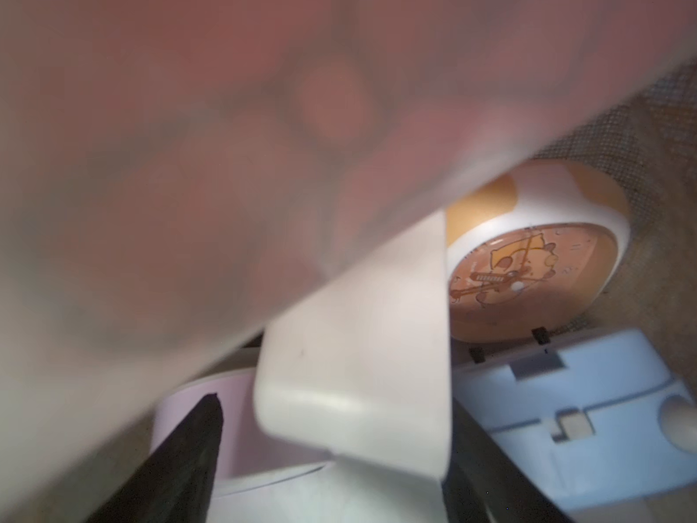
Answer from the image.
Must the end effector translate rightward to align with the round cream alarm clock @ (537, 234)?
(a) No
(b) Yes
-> b
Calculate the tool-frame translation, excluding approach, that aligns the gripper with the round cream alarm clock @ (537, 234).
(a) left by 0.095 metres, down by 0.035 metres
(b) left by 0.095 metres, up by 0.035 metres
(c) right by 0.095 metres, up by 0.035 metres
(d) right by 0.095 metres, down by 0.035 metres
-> c
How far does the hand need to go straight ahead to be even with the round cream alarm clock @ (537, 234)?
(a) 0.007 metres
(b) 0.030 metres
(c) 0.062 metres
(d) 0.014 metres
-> c
